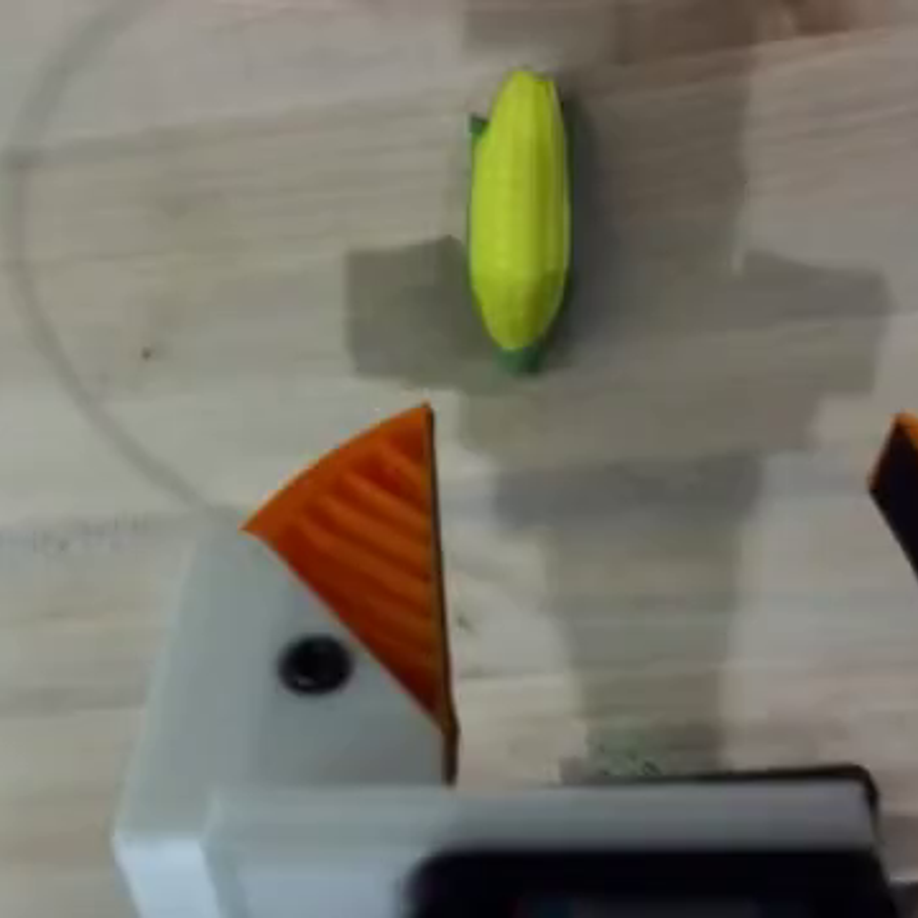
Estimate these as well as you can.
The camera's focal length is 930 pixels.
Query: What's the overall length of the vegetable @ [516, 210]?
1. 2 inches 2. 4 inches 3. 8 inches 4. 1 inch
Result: 2
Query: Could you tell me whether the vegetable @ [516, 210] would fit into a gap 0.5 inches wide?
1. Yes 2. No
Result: 2
